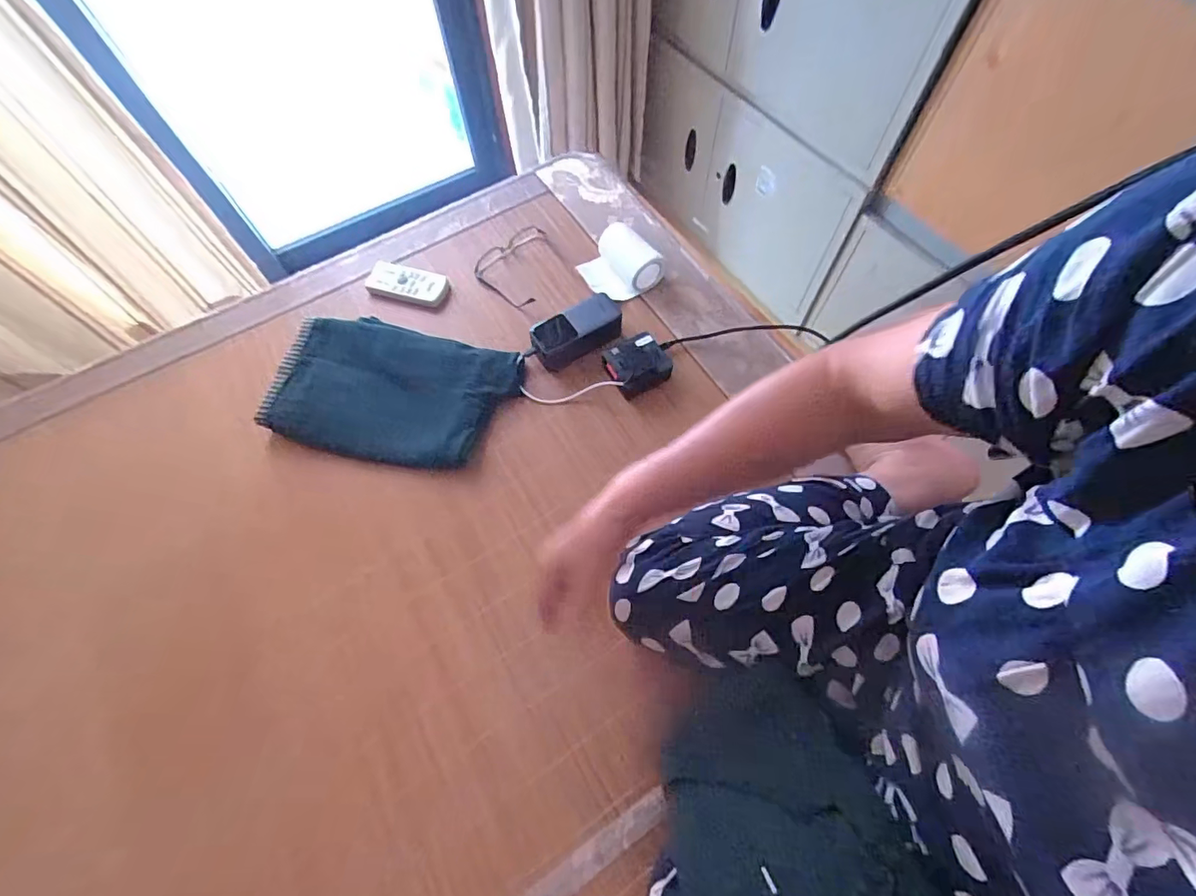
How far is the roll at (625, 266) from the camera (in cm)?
75.7
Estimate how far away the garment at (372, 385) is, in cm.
68.0
